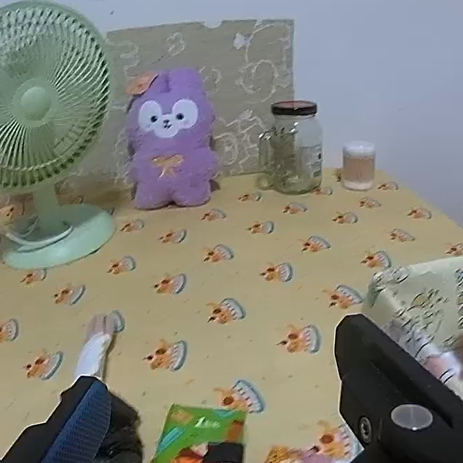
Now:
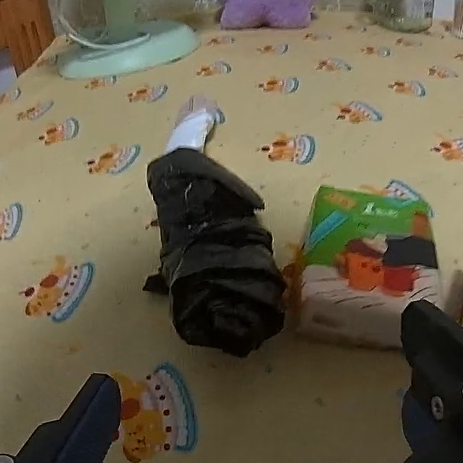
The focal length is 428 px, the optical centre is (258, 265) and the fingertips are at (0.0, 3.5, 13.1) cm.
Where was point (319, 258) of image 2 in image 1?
[161, 462]
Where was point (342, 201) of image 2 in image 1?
[183, 417]
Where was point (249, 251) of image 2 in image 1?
[119, 460]
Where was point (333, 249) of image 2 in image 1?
[170, 455]
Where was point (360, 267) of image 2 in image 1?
out of view
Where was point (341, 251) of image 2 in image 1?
[175, 457]
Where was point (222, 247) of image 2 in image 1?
[102, 459]
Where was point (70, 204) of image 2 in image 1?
[16, 404]
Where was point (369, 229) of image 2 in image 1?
[197, 438]
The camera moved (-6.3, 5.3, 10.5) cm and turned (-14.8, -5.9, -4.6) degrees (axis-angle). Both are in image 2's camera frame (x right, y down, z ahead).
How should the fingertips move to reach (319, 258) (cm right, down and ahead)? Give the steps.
In image 1: (161, 462)
Lens distortion: too large to triangulate
Estimated depth ≈ 16.0 cm
Right of the camera = (x - centre x) × depth / focal length = (319 - 258) × 16.0 / 428 = 2.3 cm
Down from the camera = (y - centre y) × depth / focal length = (258 - 265) × 16.0 / 428 = -0.3 cm
Offset = (right, down, depth) - fingertips = (2.3, -0.3, 16.0) - (0.0, 3.5, 13.1) = (2.3, -3.8, 2.9) cm
If I closed now, would that point be between the fingertips? no
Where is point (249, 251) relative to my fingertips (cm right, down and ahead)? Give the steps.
In image 1: (119, 460)
Lens distortion: too large to triangulate
Estimated depth ≈ 15.7 cm
Right of the camera = (x - centre x) × depth / focal length = (249 - 258) × 15.7 / 428 = -0.3 cm
Down from the camera = (y - centre y) × depth / focal length = (251 - 265) × 15.7 / 428 = -0.5 cm
Offset = (right, down, depth) - fingertips = (-0.3, -0.5, 15.7) - (0.0, 3.5, 13.1) = (-0.3, -4.0, 2.6) cm
If I closed now, would that point be between the fingertips? no
